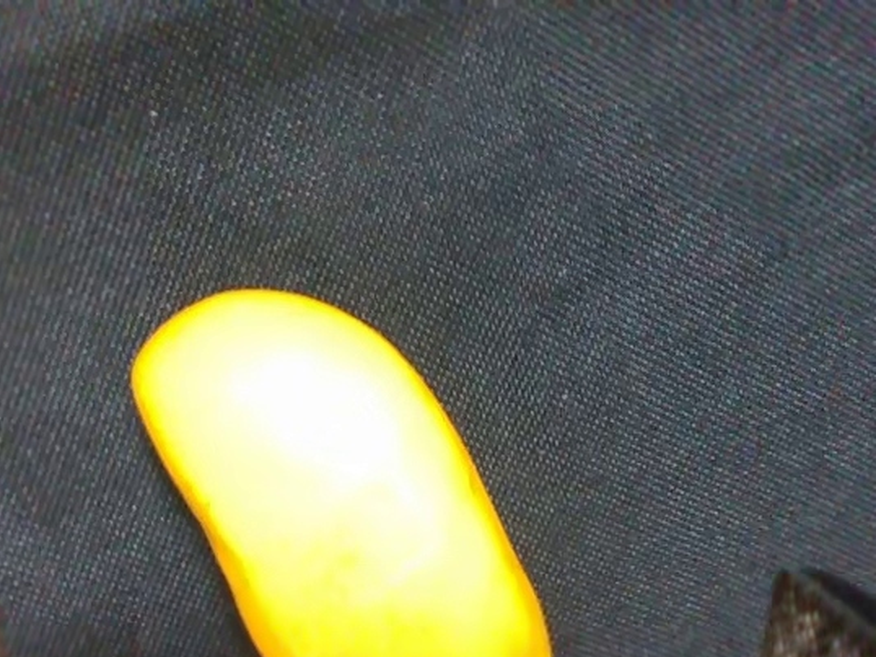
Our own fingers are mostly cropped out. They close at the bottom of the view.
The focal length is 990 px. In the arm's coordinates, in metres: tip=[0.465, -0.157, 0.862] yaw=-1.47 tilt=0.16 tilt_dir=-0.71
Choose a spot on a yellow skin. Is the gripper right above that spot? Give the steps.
Yellow skin: pixel (319, 465)
Spot straight below the gripper: (315, 439)
Gap right in the image ≈ 0.001 m
Gap up in the image ≈ -0.005 m
Image right, in the arm's axes = (cos(yaw), sin(yaw)) = (cos(-1.47), sin(-1.47)) = (0.101, -0.995)
Image up, in the arm's axes = (-sin(yaw), cos(yaw)) = (0.995, 0.101)
Move = gap right × image right + gap up × image up = 0.001 × (0.101, -0.995) + (-0.005) × (0.995, 0.101) = (-0.005, -0.002) m
New position = tip + move = (0.465, -0.157) + (-0.005, -0.002) = (0.460, -0.159) m
Distance to move = √((-0.005)² + (-0.002)²) = 0.005 m
Lined up (within 0.02 m)? 0.005 < 0.02, so yes
